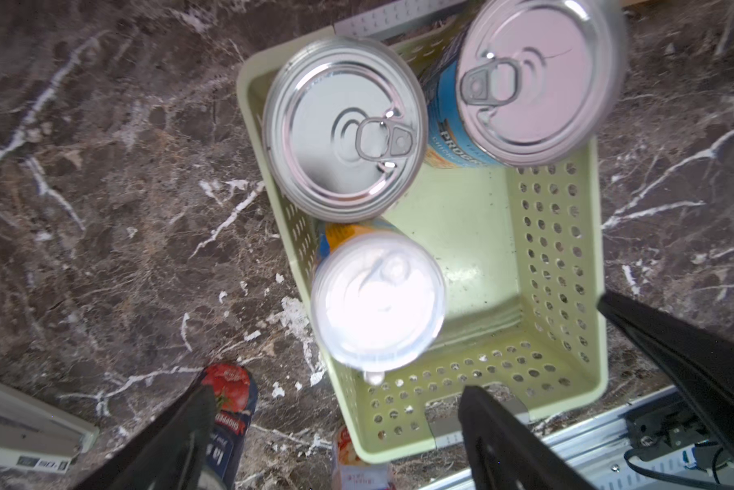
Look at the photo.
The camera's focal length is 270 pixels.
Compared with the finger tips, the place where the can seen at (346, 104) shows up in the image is higher.
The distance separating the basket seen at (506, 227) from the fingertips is 25.2 cm.
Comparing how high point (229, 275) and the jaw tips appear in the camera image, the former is higher.
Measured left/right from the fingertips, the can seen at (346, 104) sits 0.5 cm right.
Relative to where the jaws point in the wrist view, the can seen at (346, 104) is 8.4 cm up.
